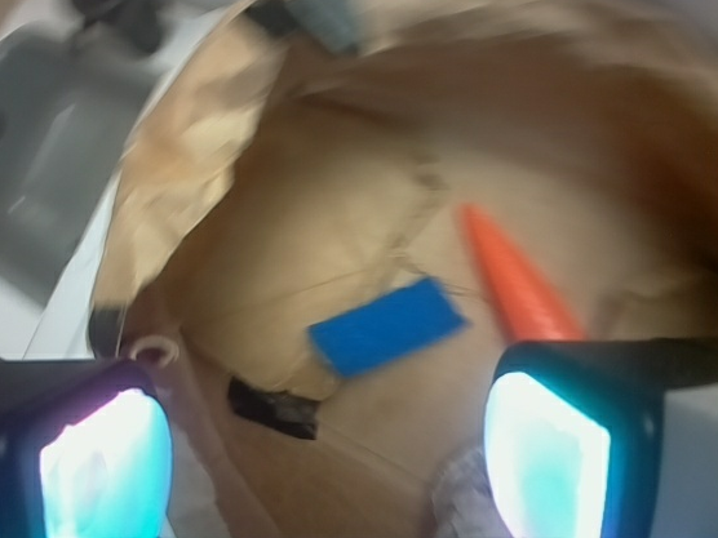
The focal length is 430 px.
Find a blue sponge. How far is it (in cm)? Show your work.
Pixel: (364, 338)
Opposite edges: (376, 300), (400, 357)
Size in pixels = sqrt((400 - 376)**2 + (357 - 300)**2) = 62 px
Real size ~ 2.6 cm
Distance from the camera = focal length * real size / size in pixels = 430 * 2.6 / 62 = 18.0 cm
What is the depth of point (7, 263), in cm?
28.0
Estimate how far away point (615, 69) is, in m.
0.13
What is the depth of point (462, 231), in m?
0.21
